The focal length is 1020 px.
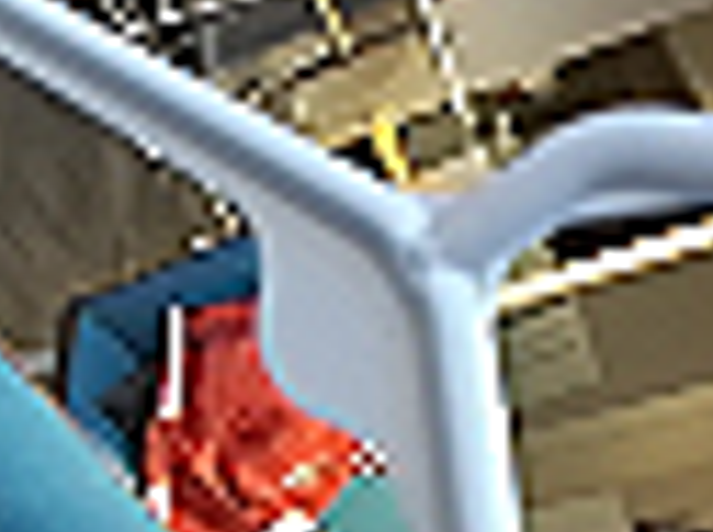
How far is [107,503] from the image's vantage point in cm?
80.2

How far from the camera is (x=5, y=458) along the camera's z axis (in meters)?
0.71

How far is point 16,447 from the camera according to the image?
72.3 cm

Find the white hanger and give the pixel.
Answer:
(413, 311)

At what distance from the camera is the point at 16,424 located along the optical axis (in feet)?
2.40
